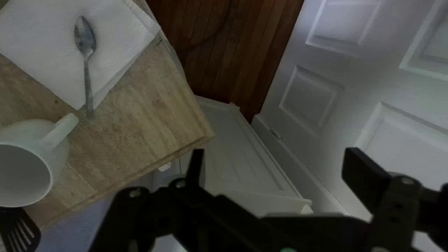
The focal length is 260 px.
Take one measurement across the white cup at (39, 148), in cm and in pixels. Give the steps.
Real size ≈ 11.1 cm
Edge pixels: (39, 119), (39, 200)
Size in the image = 200 - 119 = 81 px
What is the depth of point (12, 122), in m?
0.387
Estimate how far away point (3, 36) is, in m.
0.337
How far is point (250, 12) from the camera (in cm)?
130.2
